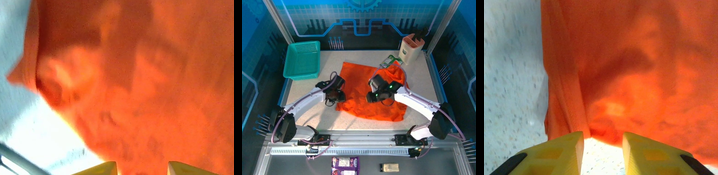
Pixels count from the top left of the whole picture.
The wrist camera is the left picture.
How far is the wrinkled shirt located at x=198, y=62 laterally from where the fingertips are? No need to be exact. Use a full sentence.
Laterally, the wrinkled shirt located at x=198, y=62 lies away from the gripper tips by 6 cm right.
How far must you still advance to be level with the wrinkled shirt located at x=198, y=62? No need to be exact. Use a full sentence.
Only counting the approach direction, the wrinkled shirt located at x=198, y=62 is forward of the fingertip plane by 13 cm.
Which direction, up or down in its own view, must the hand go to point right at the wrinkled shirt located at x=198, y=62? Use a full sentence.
To face the wrinkled shirt located at x=198, y=62 head-on, the arm should shift in its camera frame up.
